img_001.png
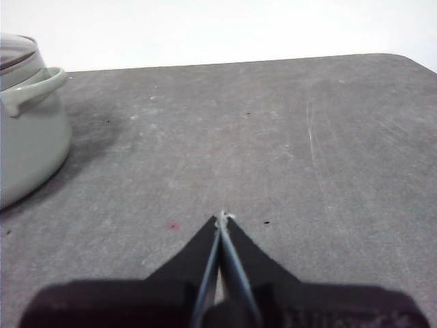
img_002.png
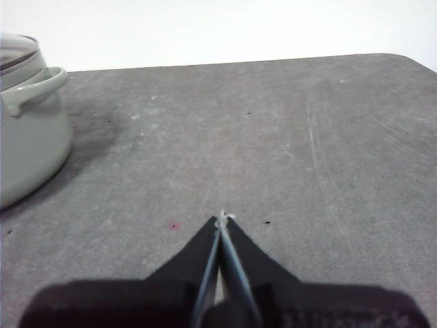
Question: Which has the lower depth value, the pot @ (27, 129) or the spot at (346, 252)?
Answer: spot at (346, 252)

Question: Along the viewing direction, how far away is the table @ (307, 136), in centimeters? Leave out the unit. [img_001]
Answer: 42.2

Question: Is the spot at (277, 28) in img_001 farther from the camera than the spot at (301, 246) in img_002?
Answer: yep

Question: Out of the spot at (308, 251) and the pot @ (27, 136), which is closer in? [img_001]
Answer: spot at (308, 251)

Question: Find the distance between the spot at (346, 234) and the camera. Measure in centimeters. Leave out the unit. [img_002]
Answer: 27.6

